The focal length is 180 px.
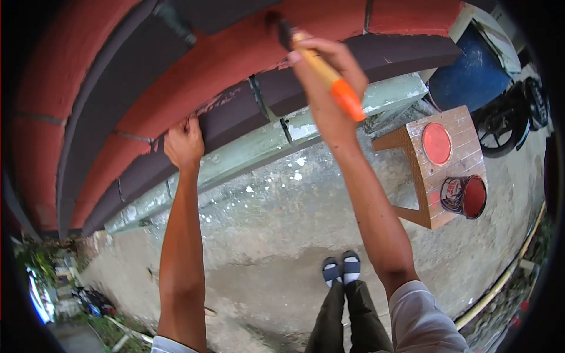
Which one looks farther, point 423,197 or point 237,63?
point 423,197

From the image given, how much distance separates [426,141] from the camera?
528 millimetres

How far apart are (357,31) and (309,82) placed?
10.08 inches

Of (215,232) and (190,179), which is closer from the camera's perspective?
(190,179)

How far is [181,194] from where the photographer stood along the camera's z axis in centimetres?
29.3

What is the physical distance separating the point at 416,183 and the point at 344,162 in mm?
595

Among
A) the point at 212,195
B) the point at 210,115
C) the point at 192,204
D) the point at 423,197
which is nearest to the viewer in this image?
the point at 192,204

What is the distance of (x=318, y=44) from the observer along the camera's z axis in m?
0.16

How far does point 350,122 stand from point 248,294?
55.21 inches

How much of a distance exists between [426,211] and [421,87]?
0.49 m

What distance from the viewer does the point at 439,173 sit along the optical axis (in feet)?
1.71

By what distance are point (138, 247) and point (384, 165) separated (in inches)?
92.87

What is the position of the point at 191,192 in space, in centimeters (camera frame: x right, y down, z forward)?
(-17.5, 2.9, 31.3)

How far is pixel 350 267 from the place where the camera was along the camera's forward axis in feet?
3.13

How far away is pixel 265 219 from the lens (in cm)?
115.3

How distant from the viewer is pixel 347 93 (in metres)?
0.17

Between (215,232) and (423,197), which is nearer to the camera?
(423,197)

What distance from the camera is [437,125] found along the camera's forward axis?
0.50 metres

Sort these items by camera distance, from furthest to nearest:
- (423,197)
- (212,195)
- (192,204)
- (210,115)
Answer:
(212,195), (423,197), (210,115), (192,204)

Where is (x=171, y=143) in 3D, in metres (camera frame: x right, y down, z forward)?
(-0.238, -0.074, 0.329)

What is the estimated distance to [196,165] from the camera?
0.35 m

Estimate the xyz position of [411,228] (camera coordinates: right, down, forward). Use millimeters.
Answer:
(829, 327, 910)

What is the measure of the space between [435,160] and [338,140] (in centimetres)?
61.6
